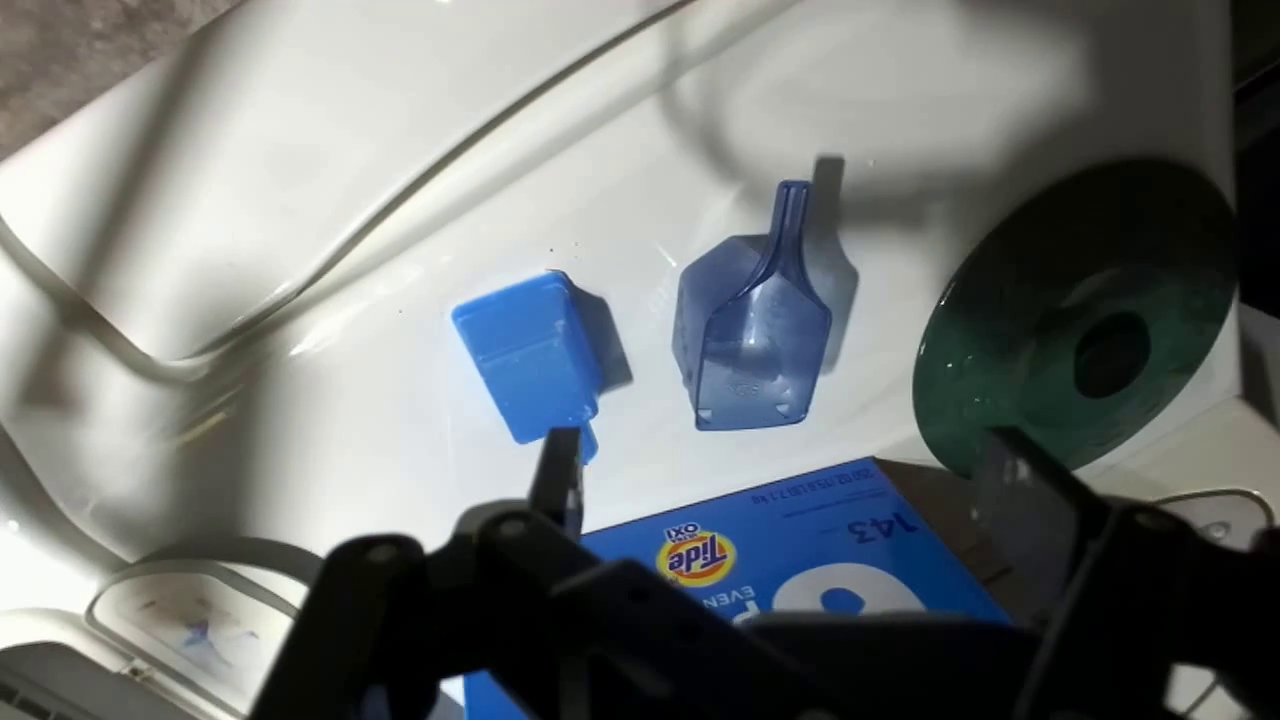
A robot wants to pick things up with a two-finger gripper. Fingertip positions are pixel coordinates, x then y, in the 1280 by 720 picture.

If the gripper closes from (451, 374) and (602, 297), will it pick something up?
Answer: Yes

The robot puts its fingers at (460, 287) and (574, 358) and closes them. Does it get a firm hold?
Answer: No

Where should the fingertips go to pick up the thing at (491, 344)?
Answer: [[461, 367], [599, 334]]

